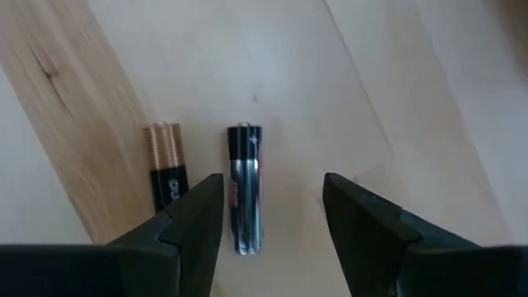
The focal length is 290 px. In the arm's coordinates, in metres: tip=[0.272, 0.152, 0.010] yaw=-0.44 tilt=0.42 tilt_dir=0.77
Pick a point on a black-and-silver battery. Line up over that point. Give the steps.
Black-and-silver battery: at (244, 134)
Going straight down, the gripper lands at: (266, 181)
Offset right in the image ~ -0.010 m
Offset up in the image ~ 0.019 m
Image right, in the arm's axes = (cos(yaw), sin(yaw)) = (cos(-0.44), sin(-0.44)) = (0.905, -0.426)
Image up, in the arm's axes = (-sin(yaw), cos(yaw)) = (0.426, 0.905)
Move = offset right * image right + offset up * image up = -0.010 * (0.905, -0.426) + 0.019 * (0.426, 0.905) = (-0.001, 0.021) m
New position = tip + move = (0.272, 0.152) + (-0.001, 0.021) = (0.271, 0.173) m
Length of the move = sqrt((-0.001)**2 + 0.021**2) = 0.021 m
Lined up before the move (within 0.02 m)? 0.021 >= 0.02, so no
